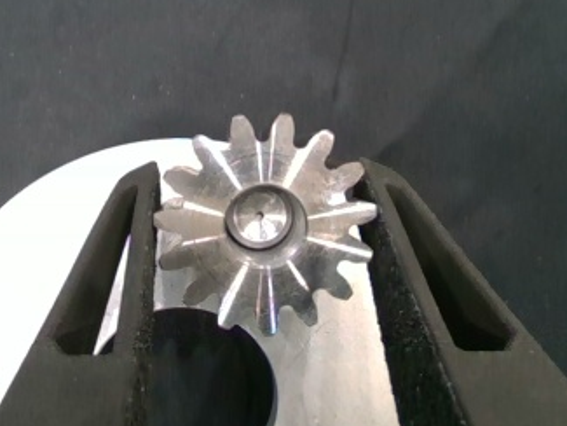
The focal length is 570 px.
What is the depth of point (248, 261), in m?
0.103
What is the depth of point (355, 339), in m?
0.149
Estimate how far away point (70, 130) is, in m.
0.151
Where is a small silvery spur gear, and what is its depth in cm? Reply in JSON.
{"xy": [259, 220], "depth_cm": 10.3}
